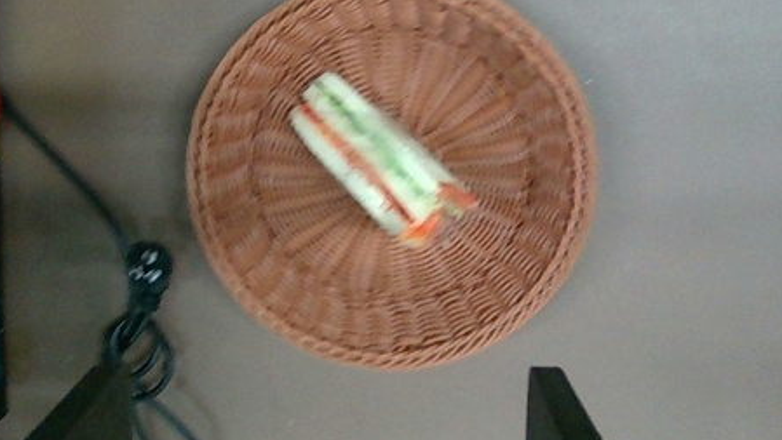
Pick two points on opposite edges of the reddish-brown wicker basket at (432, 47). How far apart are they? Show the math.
Physical size ≈ 29.2 cm
Edge pixels: (188, 147), (595, 192)
Size in pixels = √((595 - 188)² + (192 - 147)²) = 409 px
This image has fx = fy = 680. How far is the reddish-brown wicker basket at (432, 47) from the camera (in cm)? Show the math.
Depth = focal length × physical size / size in pixels = 680 × 29.2 / 409 = 48.5 cm
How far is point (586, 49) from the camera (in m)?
0.514
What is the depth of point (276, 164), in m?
0.528
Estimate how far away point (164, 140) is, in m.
0.539
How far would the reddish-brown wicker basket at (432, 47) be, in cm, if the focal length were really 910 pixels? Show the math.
Depth = focal length × physical size / size in pixels = 910 × 29.2 / 409 = 65.0 cm
